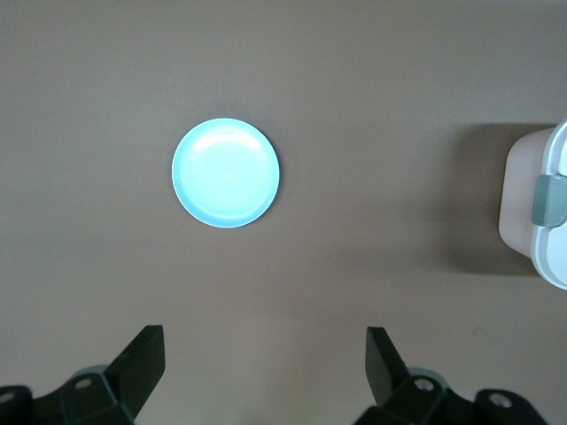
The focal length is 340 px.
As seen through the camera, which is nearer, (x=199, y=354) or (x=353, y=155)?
(x=353, y=155)

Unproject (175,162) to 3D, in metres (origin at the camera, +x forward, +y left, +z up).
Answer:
(0.584, 0.188, 0.092)

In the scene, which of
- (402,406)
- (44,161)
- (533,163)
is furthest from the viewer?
(44,161)

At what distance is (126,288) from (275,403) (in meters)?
0.36

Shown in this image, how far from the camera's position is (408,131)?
57.0 cm

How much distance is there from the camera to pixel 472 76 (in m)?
0.55

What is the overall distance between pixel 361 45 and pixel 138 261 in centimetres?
54.2

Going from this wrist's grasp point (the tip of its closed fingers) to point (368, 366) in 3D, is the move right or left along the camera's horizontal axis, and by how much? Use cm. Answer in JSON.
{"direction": "right", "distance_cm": 4.6}

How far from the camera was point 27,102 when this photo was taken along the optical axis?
59.8 cm

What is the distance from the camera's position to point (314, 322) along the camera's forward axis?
2.078 feet

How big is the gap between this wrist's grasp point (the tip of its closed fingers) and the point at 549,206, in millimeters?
431

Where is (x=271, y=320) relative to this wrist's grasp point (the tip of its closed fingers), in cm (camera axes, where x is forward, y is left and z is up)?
(47.3, 1.7, -13.1)

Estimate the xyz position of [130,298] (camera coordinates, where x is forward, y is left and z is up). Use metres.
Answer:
(0.646, 0.294, -0.156)

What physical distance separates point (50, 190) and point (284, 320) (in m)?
0.49

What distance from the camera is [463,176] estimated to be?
22.72 inches

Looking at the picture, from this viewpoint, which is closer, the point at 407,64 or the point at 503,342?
the point at 407,64

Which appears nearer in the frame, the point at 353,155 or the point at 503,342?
the point at 353,155

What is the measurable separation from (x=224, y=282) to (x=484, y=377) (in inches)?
20.19

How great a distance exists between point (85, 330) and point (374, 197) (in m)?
0.60

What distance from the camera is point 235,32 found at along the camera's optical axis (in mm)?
560

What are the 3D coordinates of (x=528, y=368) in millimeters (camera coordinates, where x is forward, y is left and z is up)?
(625, -444, -280)

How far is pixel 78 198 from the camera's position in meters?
0.62

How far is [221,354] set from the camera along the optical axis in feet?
2.15

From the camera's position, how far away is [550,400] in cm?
63.2

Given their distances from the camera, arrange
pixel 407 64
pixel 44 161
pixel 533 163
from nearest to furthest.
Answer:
pixel 533 163 → pixel 407 64 → pixel 44 161

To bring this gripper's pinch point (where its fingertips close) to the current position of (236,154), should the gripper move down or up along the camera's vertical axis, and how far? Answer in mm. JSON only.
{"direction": "up", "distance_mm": 167}

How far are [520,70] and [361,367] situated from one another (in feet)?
1.90
